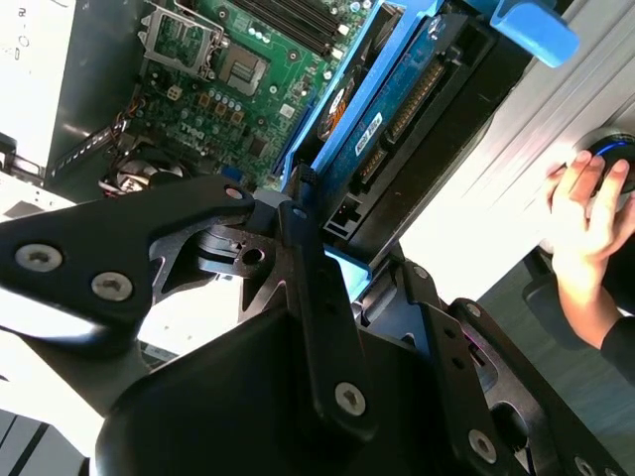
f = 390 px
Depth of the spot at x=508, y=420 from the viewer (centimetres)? I'd estimate 9.7 centimetres.
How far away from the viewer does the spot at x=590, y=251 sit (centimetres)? I'd say 46.8 centimetres.
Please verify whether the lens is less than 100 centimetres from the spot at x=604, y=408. Nope
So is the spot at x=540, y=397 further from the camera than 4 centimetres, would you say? Yep
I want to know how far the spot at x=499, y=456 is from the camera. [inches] 2.8 inches.
